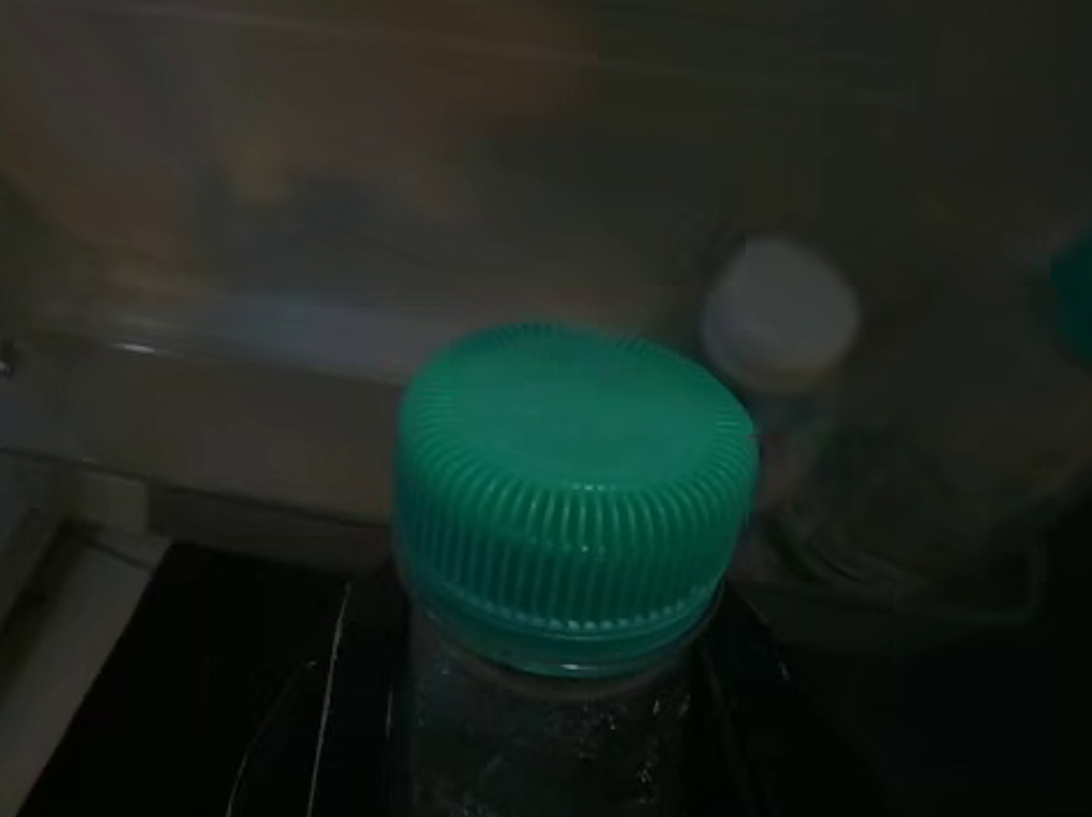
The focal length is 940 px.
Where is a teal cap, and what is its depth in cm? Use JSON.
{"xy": [576, 471], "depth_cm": 6.7}
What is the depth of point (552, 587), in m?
0.066
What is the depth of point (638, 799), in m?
0.075
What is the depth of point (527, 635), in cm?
6.9
